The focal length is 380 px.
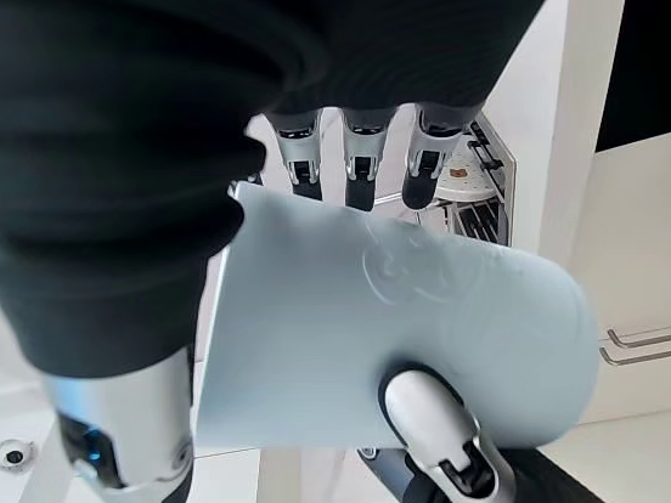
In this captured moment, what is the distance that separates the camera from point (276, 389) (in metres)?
0.114

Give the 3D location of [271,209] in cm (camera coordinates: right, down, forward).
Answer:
(-1.9, -1.2, 11.2)

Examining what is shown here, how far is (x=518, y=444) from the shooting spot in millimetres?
146

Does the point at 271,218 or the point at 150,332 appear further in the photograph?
the point at 271,218

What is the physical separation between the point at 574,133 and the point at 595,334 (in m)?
0.319

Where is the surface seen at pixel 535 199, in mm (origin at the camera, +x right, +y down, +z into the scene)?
(261, -67, 512)

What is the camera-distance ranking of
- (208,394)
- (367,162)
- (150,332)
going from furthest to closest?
(367,162), (208,394), (150,332)

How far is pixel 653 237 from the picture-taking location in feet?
1.829

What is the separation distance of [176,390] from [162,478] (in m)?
0.021

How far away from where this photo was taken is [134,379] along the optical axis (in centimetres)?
6.5

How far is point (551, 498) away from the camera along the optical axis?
0.141 metres

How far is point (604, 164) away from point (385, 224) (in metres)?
0.455

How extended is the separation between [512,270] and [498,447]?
0.070 m

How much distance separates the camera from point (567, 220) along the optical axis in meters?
0.474

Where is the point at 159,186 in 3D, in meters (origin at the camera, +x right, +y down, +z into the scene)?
(-0.024, -0.009, 0.051)

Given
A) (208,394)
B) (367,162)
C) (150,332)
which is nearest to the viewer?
(150,332)

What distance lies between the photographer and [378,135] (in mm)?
141

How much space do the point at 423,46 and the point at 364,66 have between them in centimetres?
1.1

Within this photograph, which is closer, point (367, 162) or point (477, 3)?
point (477, 3)

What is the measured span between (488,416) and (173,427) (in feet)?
0.360

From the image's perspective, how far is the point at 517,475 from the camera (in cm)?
13.6

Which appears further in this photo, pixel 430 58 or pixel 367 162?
pixel 367 162

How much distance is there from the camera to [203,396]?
0.107 m
